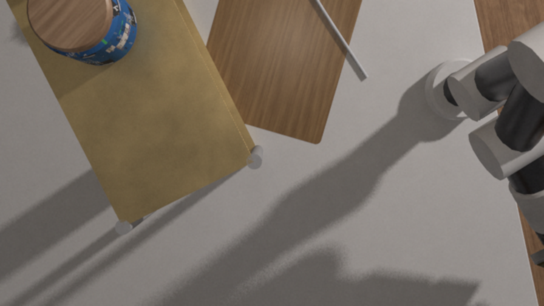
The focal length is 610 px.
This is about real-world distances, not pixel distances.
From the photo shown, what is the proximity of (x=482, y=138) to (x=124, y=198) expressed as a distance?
41.3 cm

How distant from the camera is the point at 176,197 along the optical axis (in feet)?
2.09

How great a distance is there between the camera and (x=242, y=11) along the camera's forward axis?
910 mm

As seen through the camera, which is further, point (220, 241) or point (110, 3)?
point (220, 241)

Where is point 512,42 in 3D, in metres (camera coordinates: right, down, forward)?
(0.221, -0.102, 0.556)

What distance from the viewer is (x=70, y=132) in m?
0.92

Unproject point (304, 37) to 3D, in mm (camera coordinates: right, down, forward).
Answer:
(49, -174, 913)

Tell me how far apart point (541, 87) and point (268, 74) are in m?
0.44

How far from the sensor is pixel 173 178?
635 millimetres

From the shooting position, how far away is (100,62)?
0.60 metres

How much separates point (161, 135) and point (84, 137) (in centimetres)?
8.0

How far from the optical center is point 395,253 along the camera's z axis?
92.9 centimetres

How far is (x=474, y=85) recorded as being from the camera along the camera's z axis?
74.5 centimetres

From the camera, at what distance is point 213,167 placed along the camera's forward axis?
2.084 ft

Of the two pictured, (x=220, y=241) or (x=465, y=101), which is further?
(x=220, y=241)

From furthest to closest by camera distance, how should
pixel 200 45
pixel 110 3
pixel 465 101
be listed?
pixel 200 45 > pixel 465 101 > pixel 110 3

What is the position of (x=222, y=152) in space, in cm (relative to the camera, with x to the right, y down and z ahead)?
(-5.2, 0.0, 63.4)

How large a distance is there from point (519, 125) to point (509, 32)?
1.08 metres

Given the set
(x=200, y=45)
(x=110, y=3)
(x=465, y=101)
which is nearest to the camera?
(x=110, y=3)

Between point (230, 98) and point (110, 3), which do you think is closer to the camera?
point (110, 3)

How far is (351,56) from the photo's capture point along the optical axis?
91.2 centimetres

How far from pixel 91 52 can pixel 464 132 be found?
0.59 m

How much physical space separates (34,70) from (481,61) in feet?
2.09
